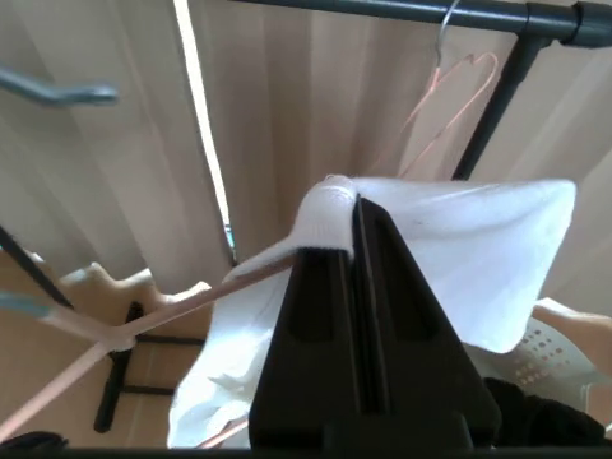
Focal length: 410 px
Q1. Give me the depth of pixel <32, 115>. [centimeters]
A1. Roughly 81.5 cm.

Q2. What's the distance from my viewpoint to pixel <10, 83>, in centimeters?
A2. The camera is 72.7 cm from pixel <10, 83>.

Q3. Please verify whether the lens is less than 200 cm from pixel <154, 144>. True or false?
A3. True.

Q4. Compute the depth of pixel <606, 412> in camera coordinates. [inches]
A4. Approximately 40.3 in.

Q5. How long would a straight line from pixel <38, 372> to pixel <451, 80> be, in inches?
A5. They're about 56.7 in apart.

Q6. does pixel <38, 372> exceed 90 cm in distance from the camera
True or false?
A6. True.

